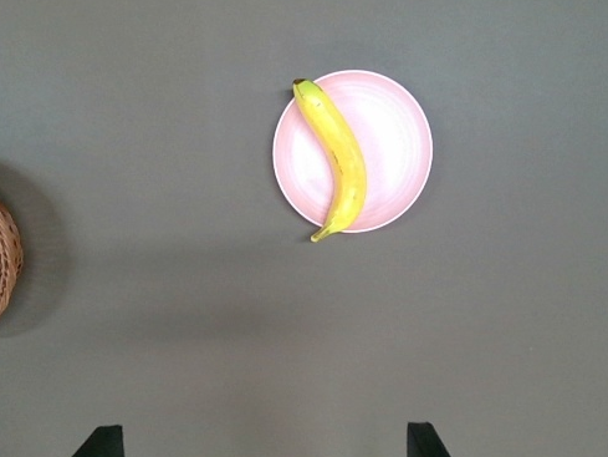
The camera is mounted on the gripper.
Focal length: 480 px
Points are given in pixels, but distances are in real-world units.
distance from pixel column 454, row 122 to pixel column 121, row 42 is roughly 43.1 centimeters
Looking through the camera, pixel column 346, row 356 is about 66.8 centimeters away.
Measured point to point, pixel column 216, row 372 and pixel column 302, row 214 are 26.0 centimeters apart.
